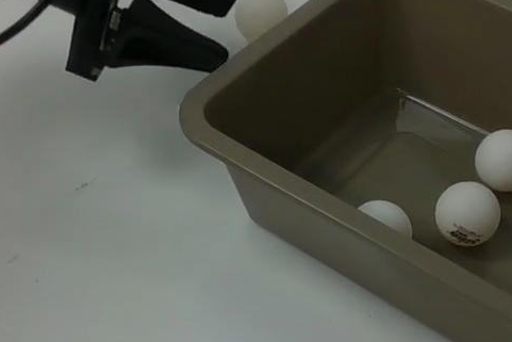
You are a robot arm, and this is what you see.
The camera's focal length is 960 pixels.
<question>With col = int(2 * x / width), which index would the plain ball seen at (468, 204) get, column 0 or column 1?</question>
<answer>column 1</answer>
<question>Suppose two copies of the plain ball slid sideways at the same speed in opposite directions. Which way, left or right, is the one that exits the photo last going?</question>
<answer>left</answer>
